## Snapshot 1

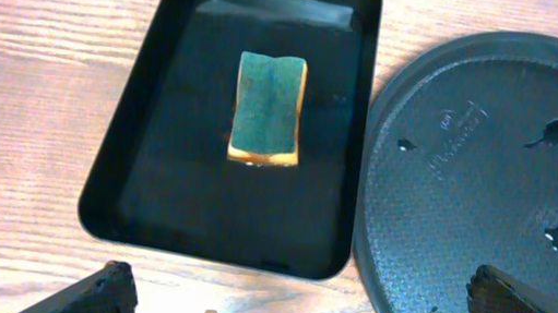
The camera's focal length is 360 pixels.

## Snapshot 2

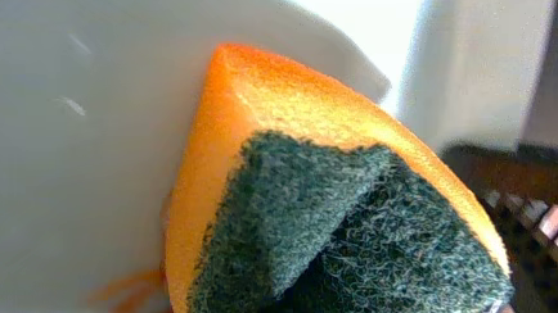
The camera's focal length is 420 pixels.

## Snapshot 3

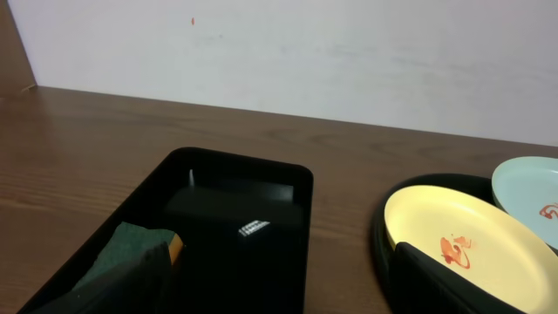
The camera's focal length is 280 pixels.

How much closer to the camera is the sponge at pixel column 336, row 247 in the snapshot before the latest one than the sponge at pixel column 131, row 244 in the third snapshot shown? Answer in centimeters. 17.8 cm.
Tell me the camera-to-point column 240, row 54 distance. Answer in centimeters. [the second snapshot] Around 6.9 cm.
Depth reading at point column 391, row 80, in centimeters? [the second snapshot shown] Around 10.5 cm.
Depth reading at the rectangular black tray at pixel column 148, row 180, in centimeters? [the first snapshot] Around 29.3 cm.
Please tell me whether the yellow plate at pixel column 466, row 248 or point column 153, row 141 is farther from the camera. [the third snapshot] Point column 153, row 141.
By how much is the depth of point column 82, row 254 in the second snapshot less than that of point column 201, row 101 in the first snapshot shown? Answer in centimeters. 25.2 cm.
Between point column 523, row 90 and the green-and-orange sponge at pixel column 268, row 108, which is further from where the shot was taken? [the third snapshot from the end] Point column 523, row 90.
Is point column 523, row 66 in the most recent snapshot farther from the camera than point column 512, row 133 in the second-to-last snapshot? Yes.
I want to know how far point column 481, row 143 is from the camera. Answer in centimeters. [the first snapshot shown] Around 31.1 cm.
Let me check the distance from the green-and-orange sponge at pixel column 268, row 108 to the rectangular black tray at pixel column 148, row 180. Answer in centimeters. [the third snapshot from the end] Around 11.3 cm.
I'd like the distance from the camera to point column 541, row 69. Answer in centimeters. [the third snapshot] Around 53.9 cm.
